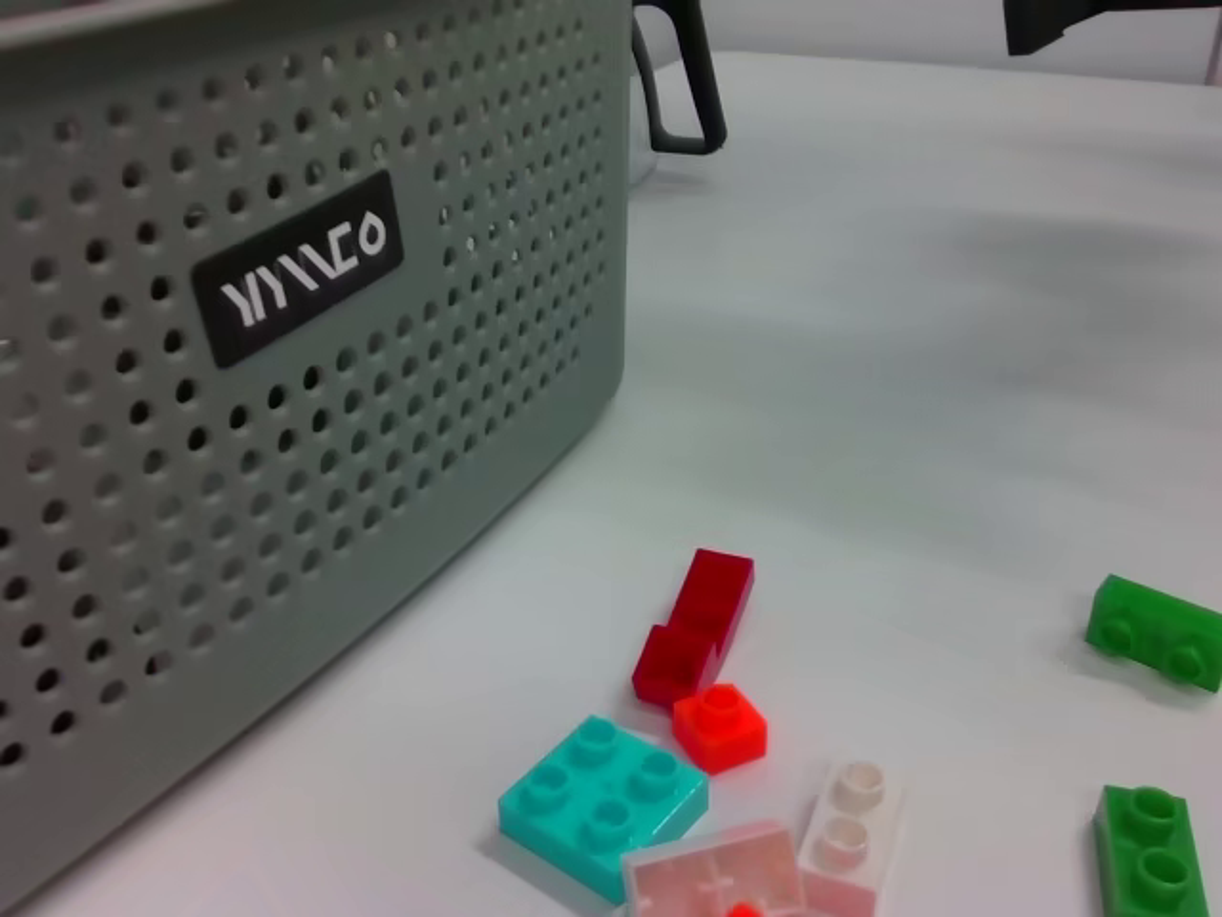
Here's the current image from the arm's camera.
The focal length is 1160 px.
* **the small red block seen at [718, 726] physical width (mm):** 18
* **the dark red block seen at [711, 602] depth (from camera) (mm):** 287
